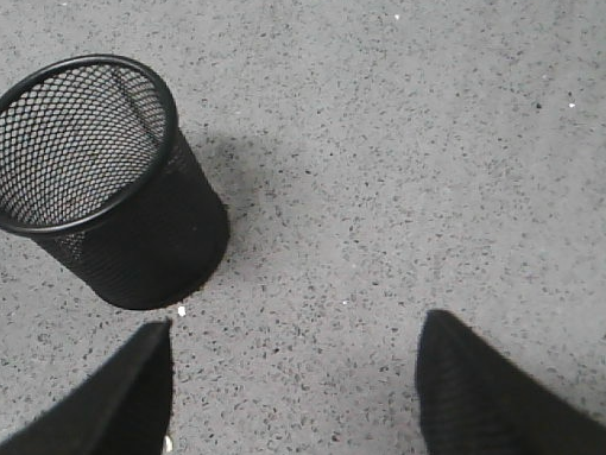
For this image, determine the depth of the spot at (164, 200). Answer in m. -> Looks like 0.237 m.
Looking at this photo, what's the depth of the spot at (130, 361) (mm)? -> Close to 95 mm.
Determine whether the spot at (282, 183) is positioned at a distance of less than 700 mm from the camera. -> Yes
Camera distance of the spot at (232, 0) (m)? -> Maybe 0.401 m.
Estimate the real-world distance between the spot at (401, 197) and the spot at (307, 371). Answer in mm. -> About 103 mm, straight-line.
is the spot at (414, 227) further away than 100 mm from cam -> Yes
